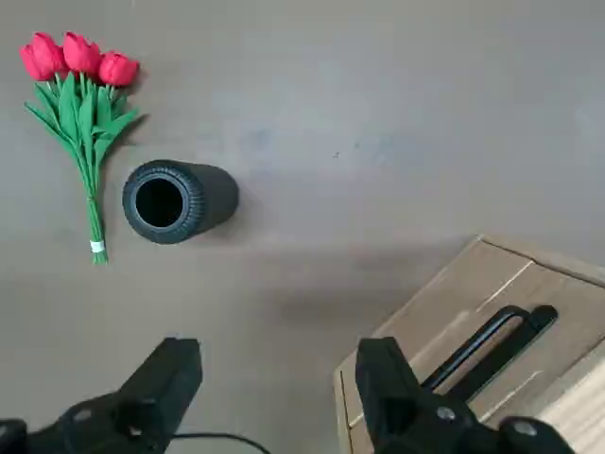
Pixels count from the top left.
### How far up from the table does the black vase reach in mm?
201

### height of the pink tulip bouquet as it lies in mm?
96

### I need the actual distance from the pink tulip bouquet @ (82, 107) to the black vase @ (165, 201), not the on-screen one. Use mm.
198

